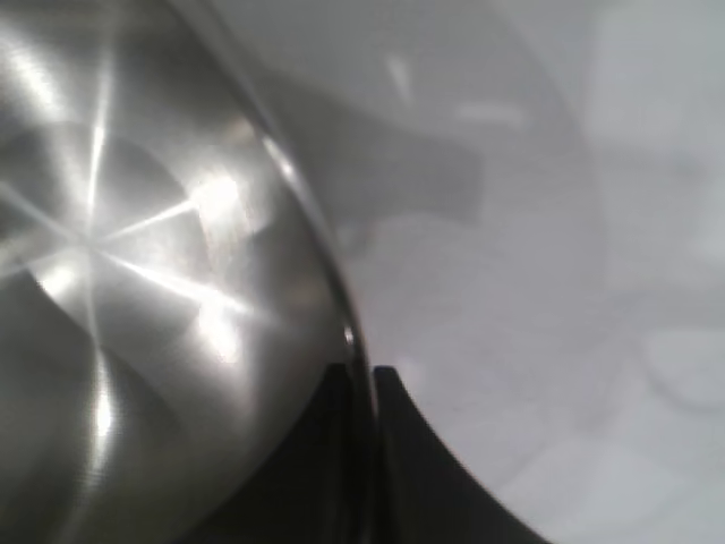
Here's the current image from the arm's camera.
[INFO] camera depth of the spot at 675,296 (mm): 202
[INFO] shallower of the spot at 435,457 and the spot at 599,59: spot at 435,457
[INFO] the spot at 435,457–the spot at 599,59 distance (mm): 144
[INFO] the spot at 694,281 camera depth (mm): 199
[INFO] the spot at 411,504 distance from viewpoint (mm): 74
[INFO] distance the spot at 411,504 to the spot at 577,527 (mm): 202
